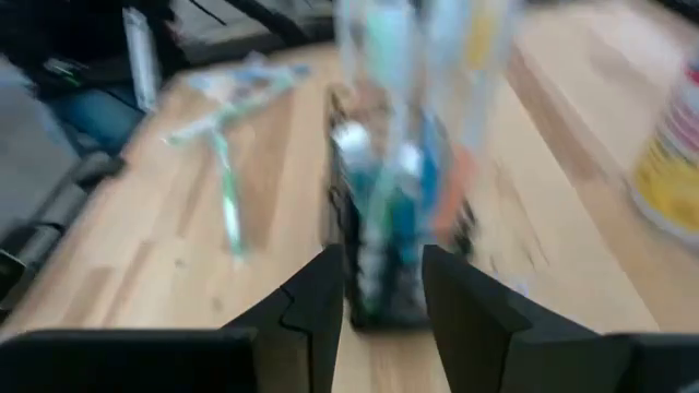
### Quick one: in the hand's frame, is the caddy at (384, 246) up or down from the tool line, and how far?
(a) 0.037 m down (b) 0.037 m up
a

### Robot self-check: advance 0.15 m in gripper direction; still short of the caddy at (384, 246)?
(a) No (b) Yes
a

